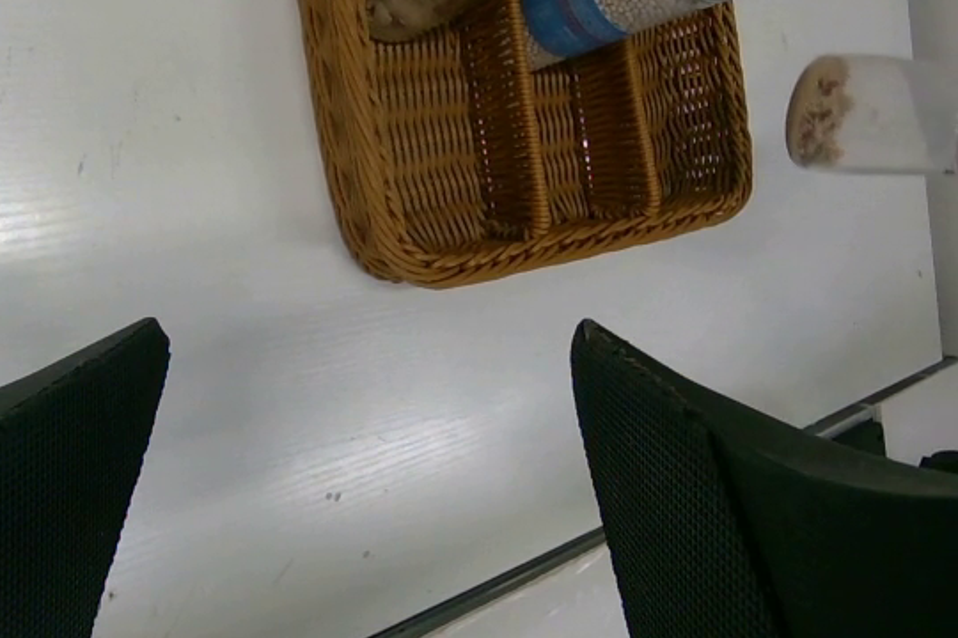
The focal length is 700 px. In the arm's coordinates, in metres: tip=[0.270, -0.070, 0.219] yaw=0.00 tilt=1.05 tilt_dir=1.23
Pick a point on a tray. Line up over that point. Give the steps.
Tray: pixel (534, 174)
Spot straight below the gripper: (159, 314)
Error right in the picture ~ 0.180 m
Error up in the picture ~ 0.075 m
Picture right, in the arm's axes = (cos(yaw), sin(yaw)) = (cos(0.00), sin(0.00)) = (1.000, 0.000)
Picture up, in the arm's axes = (-sin(yaw), cos(yaw)) = (0.000, 1.000)
Move = error right * picture right + error up * picture up = 0.180 * (1.000, 0.000) + 0.075 * (0.000, 1.000) = (0.180, 0.075) m
Goal = tip + move = (0.270, -0.070) + (0.180, 0.075) = (0.450, 0.005) m
Length of the move = sqrt(0.180**2 + 0.075**2) = 0.195 m
Lined up before the move (within 0.02 m)? 0.195 >= 0.02, so no
